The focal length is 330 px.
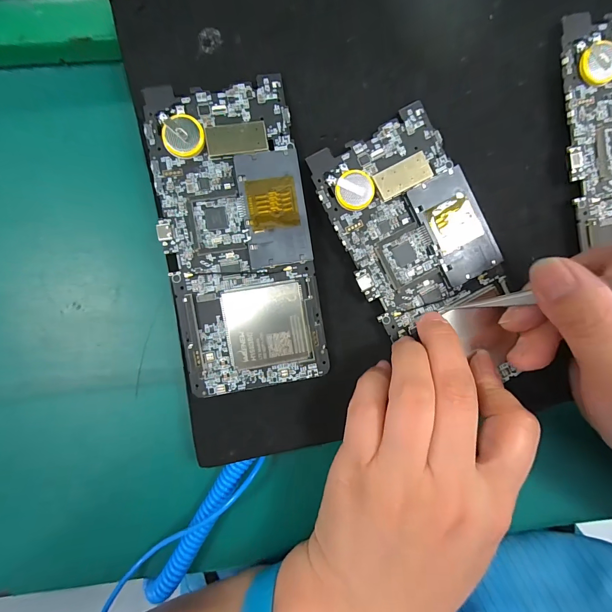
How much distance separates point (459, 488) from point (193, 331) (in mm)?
138

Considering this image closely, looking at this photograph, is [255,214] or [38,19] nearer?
[255,214]

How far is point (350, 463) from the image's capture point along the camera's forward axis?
0.482 feet

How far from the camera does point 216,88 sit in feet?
0.548

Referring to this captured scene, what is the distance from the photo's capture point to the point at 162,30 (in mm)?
163

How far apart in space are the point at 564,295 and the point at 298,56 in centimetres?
16.9

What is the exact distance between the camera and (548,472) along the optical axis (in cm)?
21.3

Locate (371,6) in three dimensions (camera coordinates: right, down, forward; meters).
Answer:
(0.033, -0.152, 0.170)

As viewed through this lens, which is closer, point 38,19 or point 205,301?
point 205,301

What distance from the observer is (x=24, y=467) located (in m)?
0.651

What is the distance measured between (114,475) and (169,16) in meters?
0.905

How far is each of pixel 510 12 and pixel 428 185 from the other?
0.099m

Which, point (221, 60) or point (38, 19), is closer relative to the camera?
point (221, 60)

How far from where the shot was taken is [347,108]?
0.177 m

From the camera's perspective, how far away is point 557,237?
0.188 meters

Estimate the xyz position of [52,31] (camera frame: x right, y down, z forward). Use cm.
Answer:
(-17.7, -19.1, 23.2)

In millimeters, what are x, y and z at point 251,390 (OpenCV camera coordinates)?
(-29, 45, 177)

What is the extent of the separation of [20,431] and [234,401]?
0.727m

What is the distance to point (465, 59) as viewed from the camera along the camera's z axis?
17.6 cm

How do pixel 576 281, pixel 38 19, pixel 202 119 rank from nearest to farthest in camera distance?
pixel 576 281 → pixel 202 119 → pixel 38 19

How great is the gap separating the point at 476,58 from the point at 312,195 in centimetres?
11.3

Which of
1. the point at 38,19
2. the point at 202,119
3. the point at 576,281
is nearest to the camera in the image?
the point at 576,281

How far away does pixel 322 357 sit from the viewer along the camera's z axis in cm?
17.9
